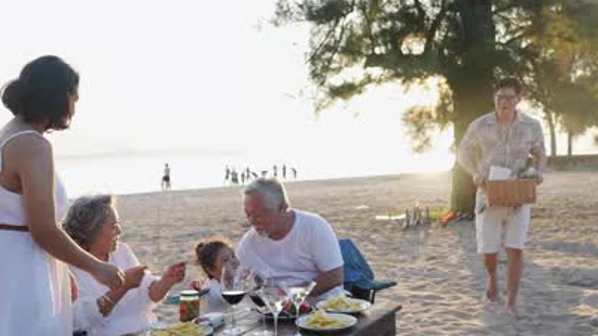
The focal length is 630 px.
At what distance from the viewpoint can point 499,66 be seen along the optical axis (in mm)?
11552

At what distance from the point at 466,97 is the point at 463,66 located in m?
1.15

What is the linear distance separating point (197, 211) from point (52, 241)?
1707cm

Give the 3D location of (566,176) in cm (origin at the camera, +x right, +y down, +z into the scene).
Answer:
(1241, 38, 2894)

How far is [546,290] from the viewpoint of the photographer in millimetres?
6407

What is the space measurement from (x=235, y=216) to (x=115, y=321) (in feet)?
46.3

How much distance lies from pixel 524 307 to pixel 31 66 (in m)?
4.93

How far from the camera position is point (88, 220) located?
3.12 metres

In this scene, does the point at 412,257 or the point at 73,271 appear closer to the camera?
the point at 73,271

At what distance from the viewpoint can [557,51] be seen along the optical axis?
13.4 metres

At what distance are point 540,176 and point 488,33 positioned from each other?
6585 mm

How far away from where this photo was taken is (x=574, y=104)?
1301cm

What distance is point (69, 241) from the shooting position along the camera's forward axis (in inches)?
93.1

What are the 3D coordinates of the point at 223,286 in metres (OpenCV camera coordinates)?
(-0.34, 0.54, 2.83)

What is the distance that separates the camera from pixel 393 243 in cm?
1049

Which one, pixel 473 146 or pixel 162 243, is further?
pixel 162 243

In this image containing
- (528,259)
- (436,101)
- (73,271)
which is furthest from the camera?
(436,101)

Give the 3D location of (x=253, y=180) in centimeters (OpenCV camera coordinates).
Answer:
(-25, 7, 354)

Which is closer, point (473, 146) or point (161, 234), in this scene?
point (473, 146)

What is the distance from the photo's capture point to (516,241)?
18.5 feet

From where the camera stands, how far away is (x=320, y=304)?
9.96 feet

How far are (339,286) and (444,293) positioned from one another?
129 inches

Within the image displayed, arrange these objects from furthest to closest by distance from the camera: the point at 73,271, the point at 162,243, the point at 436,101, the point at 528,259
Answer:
the point at 436,101 > the point at 162,243 > the point at 528,259 > the point at 73,271
